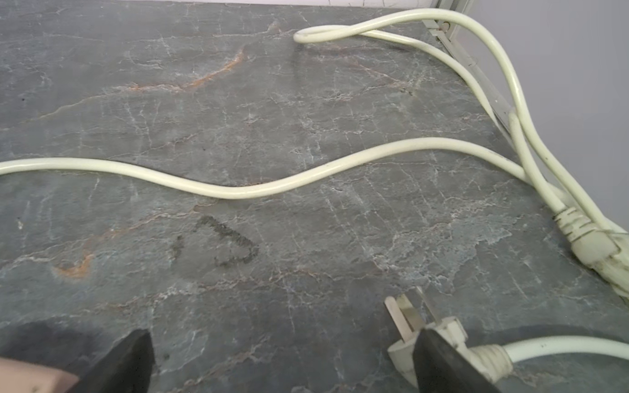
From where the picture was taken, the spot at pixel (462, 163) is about 24.7cm away.
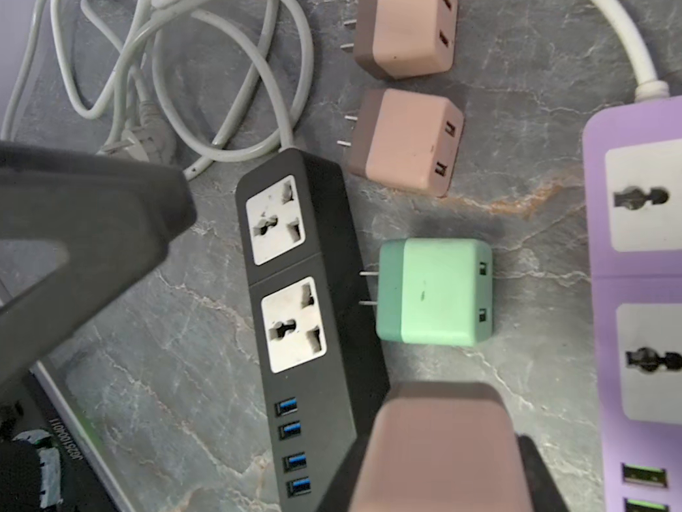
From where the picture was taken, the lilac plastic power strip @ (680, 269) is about 12.0cm away.
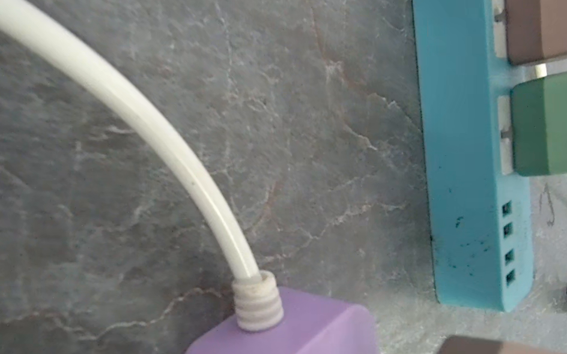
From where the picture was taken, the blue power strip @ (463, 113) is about 19.7cm away.
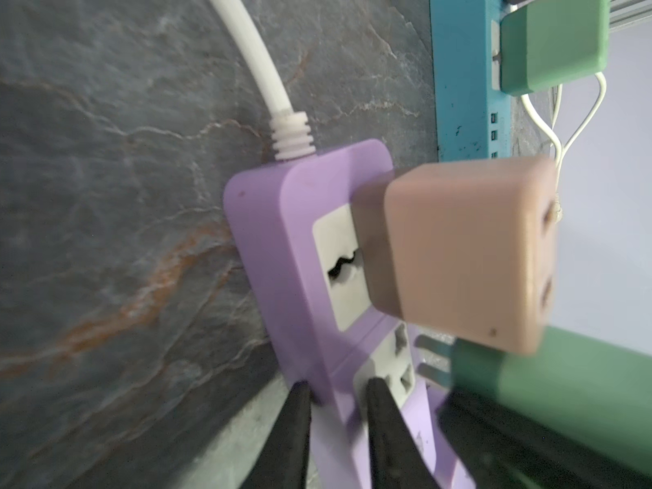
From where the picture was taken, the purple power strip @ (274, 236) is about 7.2cm away.
